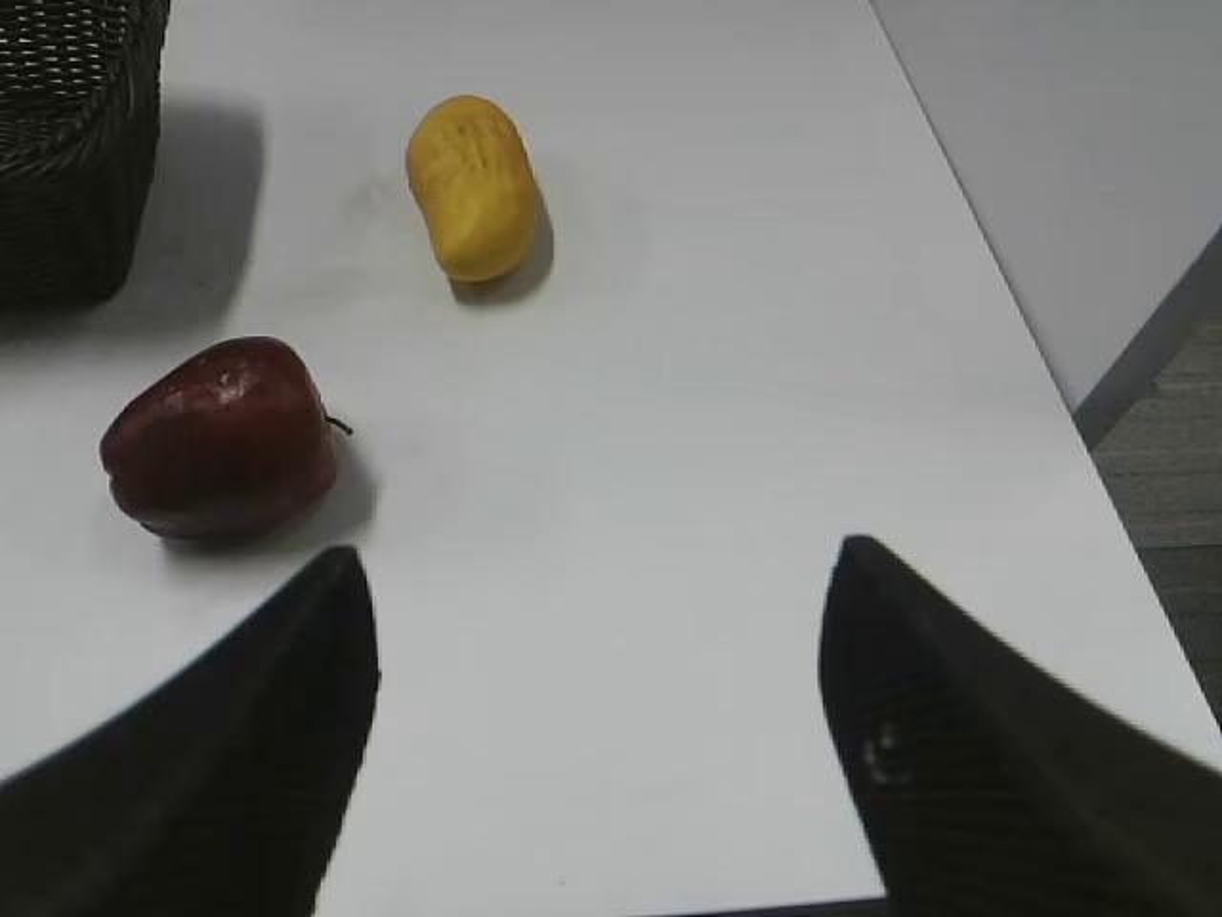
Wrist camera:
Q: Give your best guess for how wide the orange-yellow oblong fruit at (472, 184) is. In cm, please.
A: Looks like 5.7 centimeters.
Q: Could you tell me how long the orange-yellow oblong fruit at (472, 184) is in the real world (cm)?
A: Estimated 10.2 centimeters.
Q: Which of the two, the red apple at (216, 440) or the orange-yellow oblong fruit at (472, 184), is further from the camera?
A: It's the orange-yellow oblong fruit.
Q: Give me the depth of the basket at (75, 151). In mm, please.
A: Approximately 368 millimeters.
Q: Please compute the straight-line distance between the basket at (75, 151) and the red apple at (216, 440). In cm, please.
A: I'd say 13.5 centimeters.
